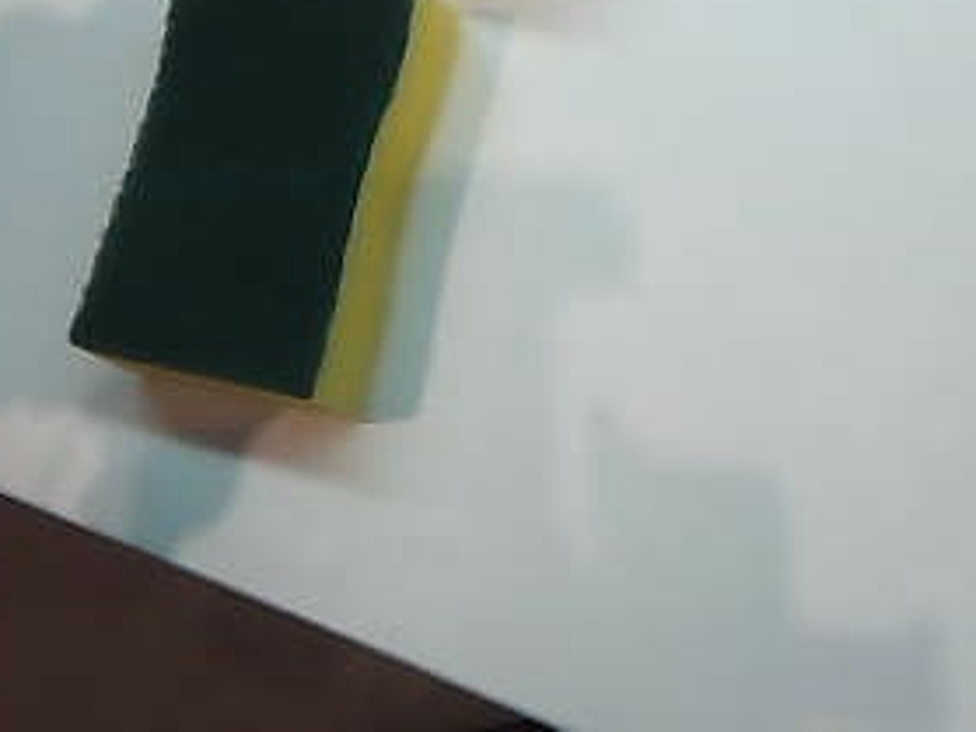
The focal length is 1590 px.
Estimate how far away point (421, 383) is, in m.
0.379
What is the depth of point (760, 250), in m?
0.354
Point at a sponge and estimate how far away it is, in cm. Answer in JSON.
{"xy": [246, 260], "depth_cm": 37.5}
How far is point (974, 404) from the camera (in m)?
0.327
